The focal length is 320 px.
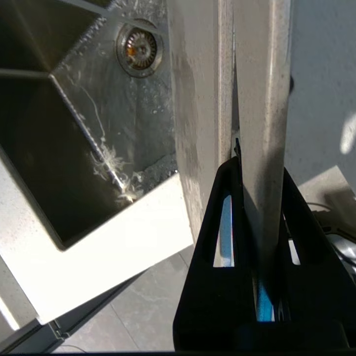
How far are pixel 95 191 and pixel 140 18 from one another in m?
0.407

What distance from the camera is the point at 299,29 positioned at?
0.356 m

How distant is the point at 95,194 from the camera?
2.612ft

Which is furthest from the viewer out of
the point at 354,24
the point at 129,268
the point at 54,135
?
the point at 54,135

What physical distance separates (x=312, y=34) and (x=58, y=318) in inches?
29.68

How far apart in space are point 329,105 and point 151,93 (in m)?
0.452

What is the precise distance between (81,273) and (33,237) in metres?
0.125

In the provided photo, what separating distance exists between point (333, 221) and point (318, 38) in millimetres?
223

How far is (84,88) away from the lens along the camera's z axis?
828 millimetres

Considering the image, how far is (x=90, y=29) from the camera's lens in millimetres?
732

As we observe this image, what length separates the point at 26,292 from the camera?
0.694m

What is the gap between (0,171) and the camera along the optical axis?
25.43 inches

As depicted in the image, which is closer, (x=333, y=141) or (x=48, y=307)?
(x=333, y=141)

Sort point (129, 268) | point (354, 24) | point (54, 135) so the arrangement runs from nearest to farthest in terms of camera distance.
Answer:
point (354, 24), point (129, 268), point (54, 135)

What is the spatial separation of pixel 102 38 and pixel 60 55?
109mm

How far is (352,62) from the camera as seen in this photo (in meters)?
0.329

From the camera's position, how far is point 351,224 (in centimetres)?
36.7

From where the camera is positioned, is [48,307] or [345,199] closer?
[345,199]

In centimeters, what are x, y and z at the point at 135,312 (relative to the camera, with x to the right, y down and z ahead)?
(-20.6, 66.9, 160.7)

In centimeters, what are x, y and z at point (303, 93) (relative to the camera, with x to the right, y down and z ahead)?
(15.0, -10.1, 36.1)

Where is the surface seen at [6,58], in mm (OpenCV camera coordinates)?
(-356, -252, 714)

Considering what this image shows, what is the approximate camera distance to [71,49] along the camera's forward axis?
769 millimetres
